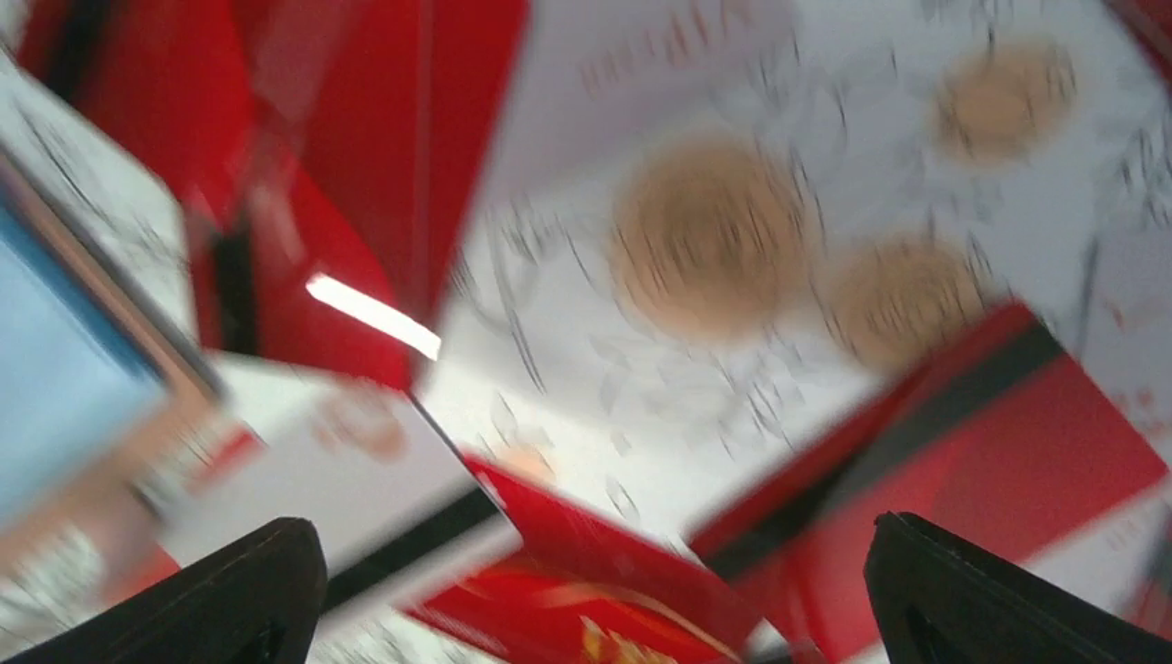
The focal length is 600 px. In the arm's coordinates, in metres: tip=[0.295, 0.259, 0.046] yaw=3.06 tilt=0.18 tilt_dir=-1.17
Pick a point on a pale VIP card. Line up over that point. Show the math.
Pale VIP card: at (1129, 305)
Where the gripper would land: (616, 441)
Offset right in the picture: about 0.097 m
Offset up in the picture: about 0.033 m
Picture right, in the arm's axes = (cos(yaw), sin(yaw)) = (cos(3.06), sin(3.06)) = (-0.997, 0.082)
Picture up, in the arm's axes = (-sin(yaw), cos(yaw)) = (-0.082, -0.997)
Move = offset right * picture right + offset up * picture up = 0.097 * (-0.997, 0.082) + 0.033 * (-0.082, -0.997) = (-0.099, -0.025) m
New position = tip + move = (0.295, 0.259) + (-0.099, -0.025) = (0.196, 0.234) m
Distance to move = sqrt((-0.099)^2 + (-0.025)^2) = 0.102 m
Lined up to begin with (within 0.02 m)? 0.102 >= 0.02, so no
